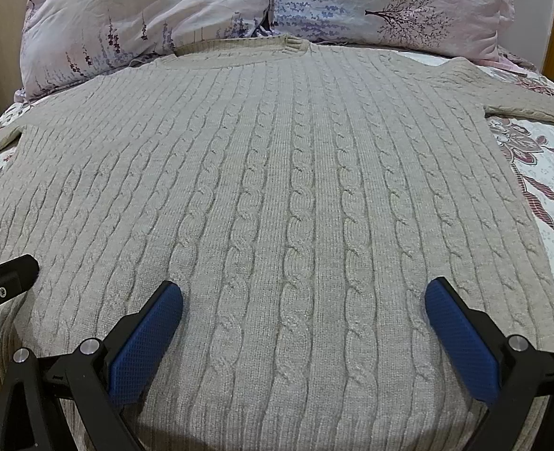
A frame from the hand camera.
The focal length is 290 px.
**Question:** What is the distance between the camera and the point at [395, 362] (mm)? Answer in a sentence.
**Answer:** It's 87 mm away.

**Question:** What is the distance between the camera and the point at [536, 187] (mm)? Answer in a sentence.
**Answer:** It's 143 mm away.

**Question:** What is the distance between the camera and the point at [386, 172] (mm)? Answer in a sentence.
**Answer:** It's 147 mm away.

**Question:** What is the distance between the camera and the point at [200, 239] (mm)? Answer in a sentence.
**Answer:** It's 126 mm away.

**Question:** What is the distance between the camera and the point at [427, 258] (mm)? Answer in a sentence.
**Answer:** It's 111 mm away.

**Question:** What is the distance between the camera and the point at [160, 170] (mm)? Answer in a sentence.
**Answer:** It's 159 mm away.

**Question:** Give me the depth of the point at [264, 111]. Use mm. Tell me briefly.
**Answer:** Somewhere near 194 mm.

**Question:** Kindly provide the distance between the point at [536, 187] and the point at [160, 170]. Use mm. Tell me briefly.
**Answer:** Approximately 250 mm.

